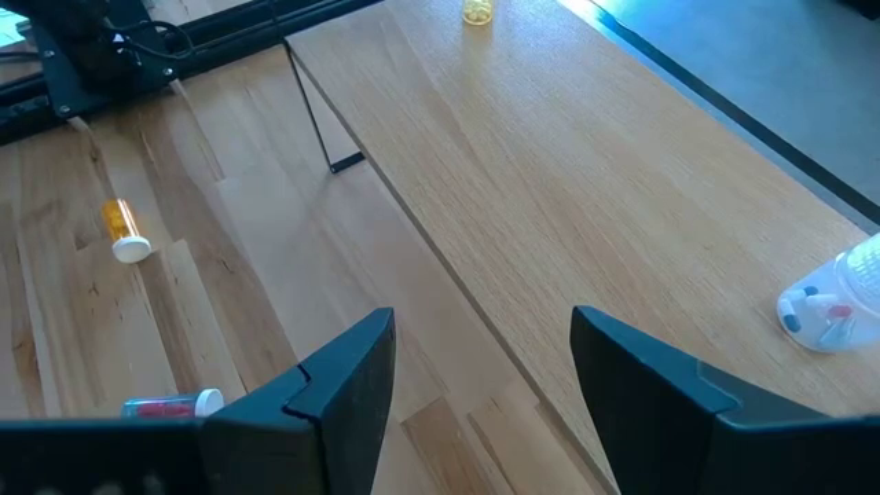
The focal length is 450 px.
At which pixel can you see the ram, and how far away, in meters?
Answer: Not in frame.
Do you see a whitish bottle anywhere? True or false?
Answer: True.
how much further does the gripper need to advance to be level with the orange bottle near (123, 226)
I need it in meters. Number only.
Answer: 0.274
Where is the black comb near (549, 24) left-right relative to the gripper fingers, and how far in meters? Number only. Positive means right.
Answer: Black comb not visible.
